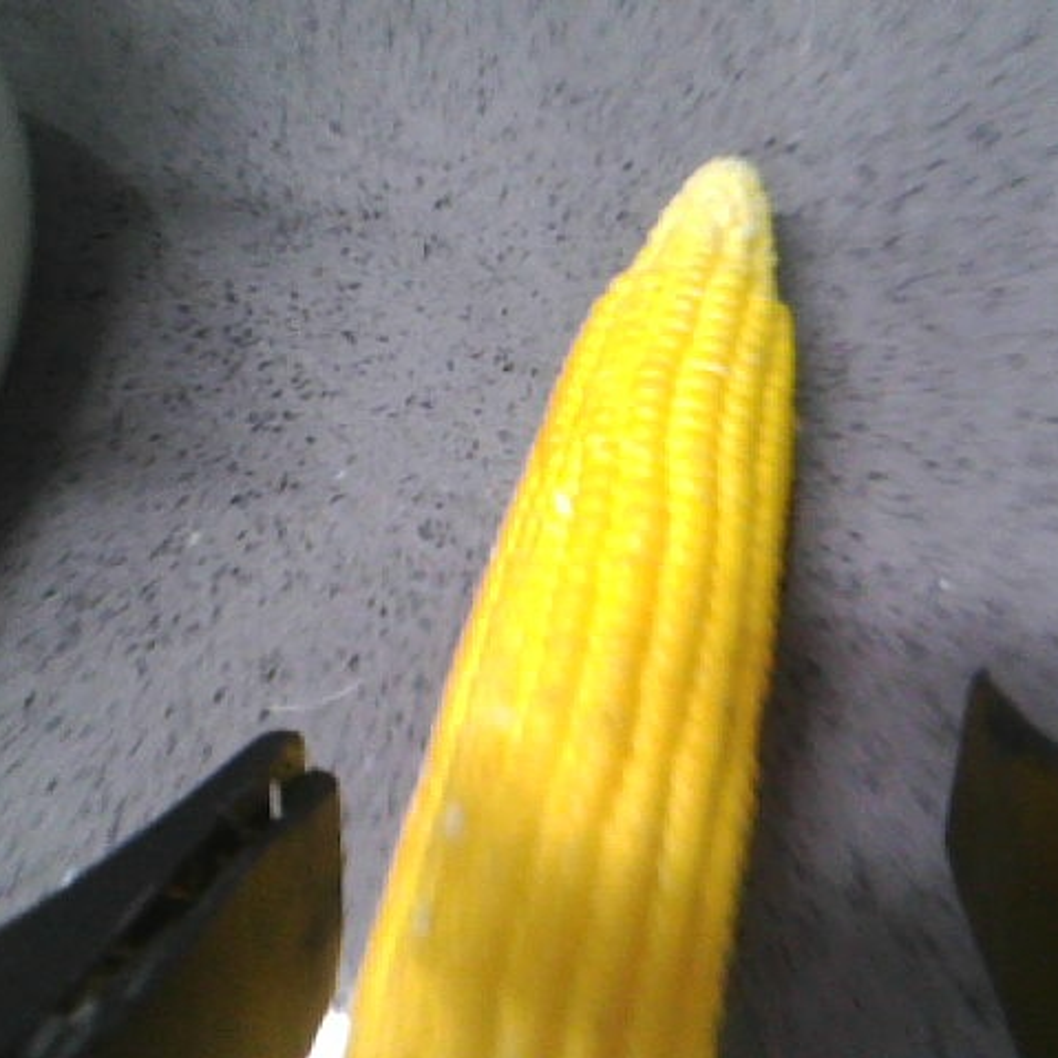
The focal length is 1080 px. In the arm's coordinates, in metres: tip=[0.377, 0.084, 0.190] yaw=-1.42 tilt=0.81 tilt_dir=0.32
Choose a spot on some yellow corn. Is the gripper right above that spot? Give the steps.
Yellow corn: pixel (557, 917)
Going straight down, the gripper lands at: (687, 846)
Gap right in the image ≈ -0.017 m
Gap up in the image ≈ -0.010 m
Image right, in the arm's axes = (cos(yaw), sin(yaw)) = (cos(-1.42), sin(-1.42)) = (0.150, -0.989)
Image up, in the arm's axes = (-sin(yaw), cos(yaw)) = (0.989, 0.150)
Move = gap right × image right + gap up × image up = -0.017 × (0.150, -0.989) + (-0.010) × (0.989, 0.150) = (-0.012, 0.015) m
Goal = tip + move = (0.377, 0.084) + (-0.012, 0.015) = (0.365, 0.099) m
Distance to move = √((-0.012)² + 0.015²) = 0.019 m
Lined up (within 0.02 m)? 0.019 < 0.02, so yes
